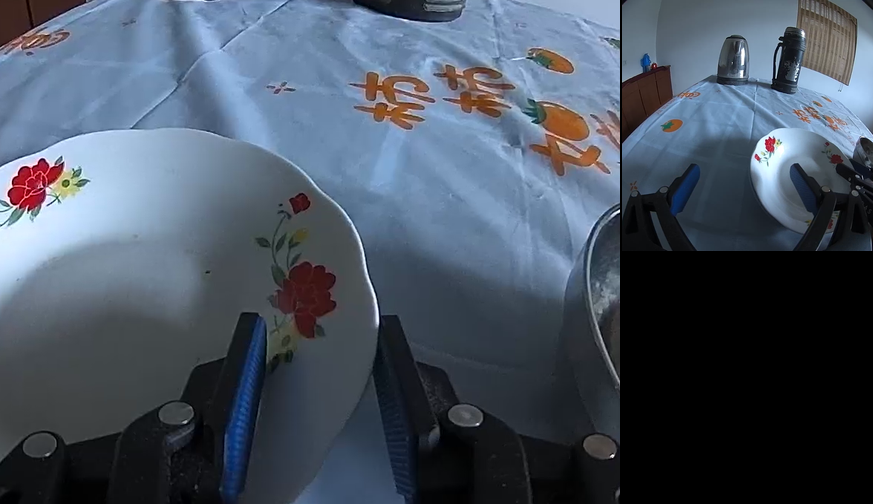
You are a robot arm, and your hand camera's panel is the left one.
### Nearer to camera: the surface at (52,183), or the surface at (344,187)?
the surface at (52,183)

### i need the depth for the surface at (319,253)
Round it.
14 cm

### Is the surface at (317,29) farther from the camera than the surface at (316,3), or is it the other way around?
the surface at (316,3)

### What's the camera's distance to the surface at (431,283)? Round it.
19 cm

